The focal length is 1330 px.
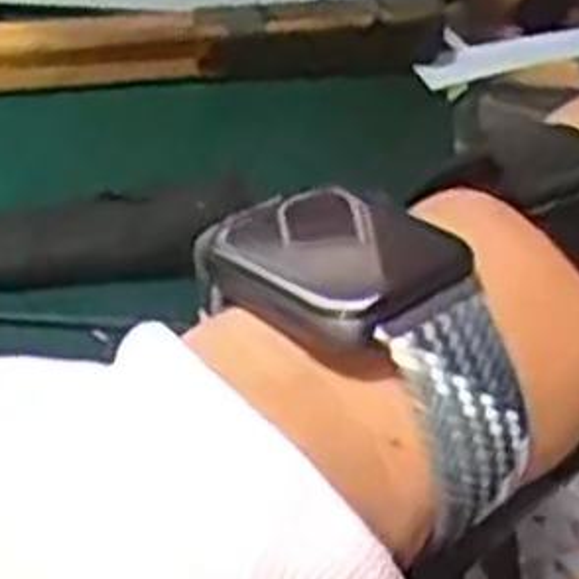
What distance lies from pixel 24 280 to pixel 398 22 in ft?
0.536

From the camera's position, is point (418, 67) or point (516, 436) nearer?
point (516, 436)

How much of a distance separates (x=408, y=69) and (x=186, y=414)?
0.955 ft

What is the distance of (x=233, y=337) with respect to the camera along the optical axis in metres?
0.232

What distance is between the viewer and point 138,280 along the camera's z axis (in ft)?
1.359

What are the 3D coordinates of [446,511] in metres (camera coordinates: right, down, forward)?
(0.026, 0.037, 0.225)

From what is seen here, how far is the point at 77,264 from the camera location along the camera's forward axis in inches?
16.24

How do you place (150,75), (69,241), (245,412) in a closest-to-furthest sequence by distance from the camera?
1. (245,412)
2. (69,241)
3. (150,75)

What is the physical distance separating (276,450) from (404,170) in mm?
290

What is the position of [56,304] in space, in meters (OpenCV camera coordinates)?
(-0.072, 0.005, 0.409)

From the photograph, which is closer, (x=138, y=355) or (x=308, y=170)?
(x=138, y=355)

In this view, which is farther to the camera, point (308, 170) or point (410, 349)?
point (308, 170)

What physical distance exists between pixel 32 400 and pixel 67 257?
0.188m

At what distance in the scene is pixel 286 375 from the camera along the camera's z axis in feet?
0.742

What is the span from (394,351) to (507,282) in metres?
0.037

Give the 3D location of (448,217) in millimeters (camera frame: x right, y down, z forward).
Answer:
(30, -14, 257)

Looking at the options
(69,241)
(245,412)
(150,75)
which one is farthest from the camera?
(150,75)

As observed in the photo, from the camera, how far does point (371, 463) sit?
22.1 centimetres

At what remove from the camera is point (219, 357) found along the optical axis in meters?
0.230

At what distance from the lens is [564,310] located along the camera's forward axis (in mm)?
242

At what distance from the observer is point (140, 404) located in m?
0.222

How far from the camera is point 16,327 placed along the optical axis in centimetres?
40.7
